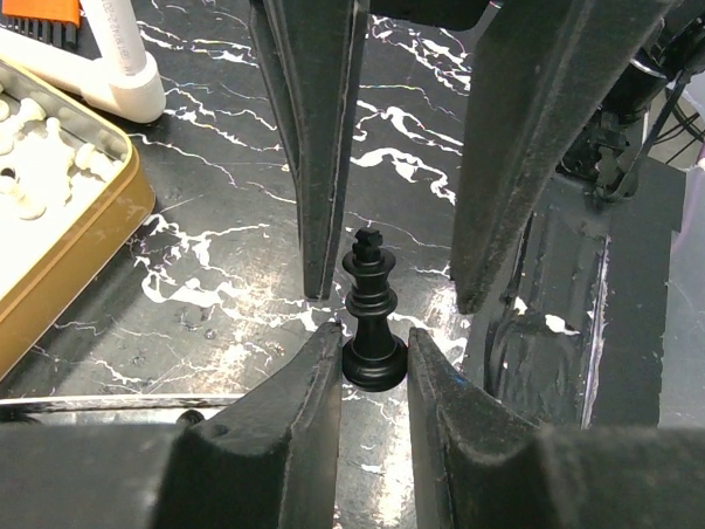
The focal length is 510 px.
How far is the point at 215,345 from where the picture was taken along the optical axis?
0.323m

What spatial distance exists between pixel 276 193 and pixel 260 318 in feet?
0.307

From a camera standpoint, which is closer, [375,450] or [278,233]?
[375,450]

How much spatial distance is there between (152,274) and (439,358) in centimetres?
26.9

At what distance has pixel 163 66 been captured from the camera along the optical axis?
15.71 inches

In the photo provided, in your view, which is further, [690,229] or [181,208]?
[690,229]

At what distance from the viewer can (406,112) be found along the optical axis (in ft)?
1.353

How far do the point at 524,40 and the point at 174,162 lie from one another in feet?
1.038

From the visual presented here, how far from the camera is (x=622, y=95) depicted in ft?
1.320

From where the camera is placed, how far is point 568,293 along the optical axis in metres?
0.371

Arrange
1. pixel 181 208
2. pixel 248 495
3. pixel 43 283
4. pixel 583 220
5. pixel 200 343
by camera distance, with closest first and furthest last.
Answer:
1. pixel 248 495
2. pixel 43 283
3. pixel 200 343
4. pixel 181 208
5. pixel 583 220

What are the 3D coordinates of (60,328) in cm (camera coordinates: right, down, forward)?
(-17.7, 3.9, 31.5)

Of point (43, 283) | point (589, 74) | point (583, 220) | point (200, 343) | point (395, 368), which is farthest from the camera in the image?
point (583, 220)

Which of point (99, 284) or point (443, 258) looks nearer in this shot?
point (99, 284)

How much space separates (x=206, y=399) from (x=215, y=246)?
0.342 feet

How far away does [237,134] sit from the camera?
1.261 ft

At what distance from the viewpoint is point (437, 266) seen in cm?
36.4

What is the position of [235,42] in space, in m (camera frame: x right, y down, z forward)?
(-0.094, -0.179, 0.417)

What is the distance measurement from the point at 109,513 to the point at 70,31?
0.455m

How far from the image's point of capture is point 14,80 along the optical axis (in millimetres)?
338

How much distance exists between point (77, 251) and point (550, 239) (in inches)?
12.77

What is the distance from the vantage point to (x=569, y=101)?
0.091 meters

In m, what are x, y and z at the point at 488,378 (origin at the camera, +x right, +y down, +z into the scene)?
(0.093, 0.078, 0.340)
